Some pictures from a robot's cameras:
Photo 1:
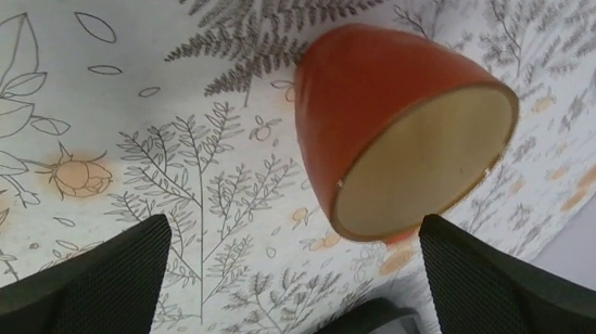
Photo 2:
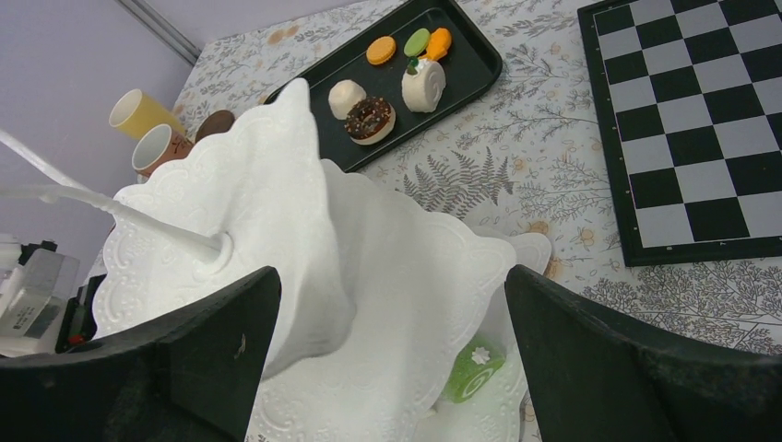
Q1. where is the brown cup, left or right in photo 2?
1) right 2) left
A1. 2

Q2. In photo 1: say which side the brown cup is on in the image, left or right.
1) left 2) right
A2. 2

